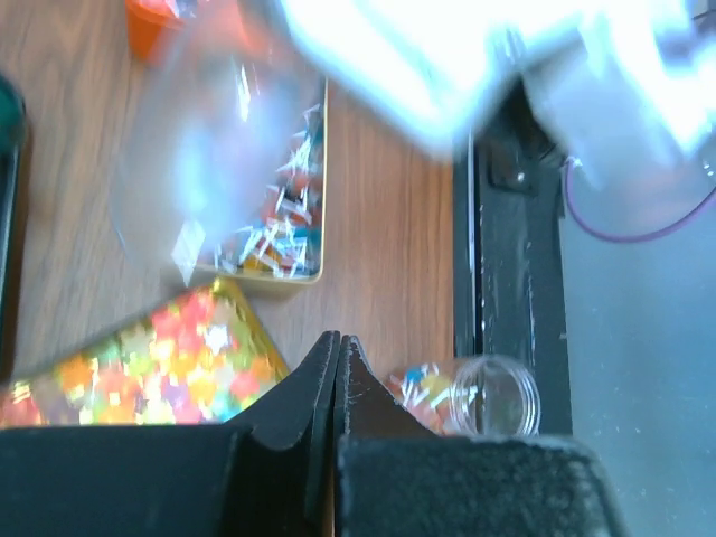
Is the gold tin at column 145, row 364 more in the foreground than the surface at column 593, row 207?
Yes.
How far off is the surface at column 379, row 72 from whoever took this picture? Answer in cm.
6.6 centimeters.
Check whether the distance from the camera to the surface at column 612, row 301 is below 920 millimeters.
Yes.
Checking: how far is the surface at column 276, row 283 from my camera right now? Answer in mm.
326 millimeters.
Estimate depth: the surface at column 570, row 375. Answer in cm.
46.9 centimeters.
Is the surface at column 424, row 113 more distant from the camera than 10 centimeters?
No.
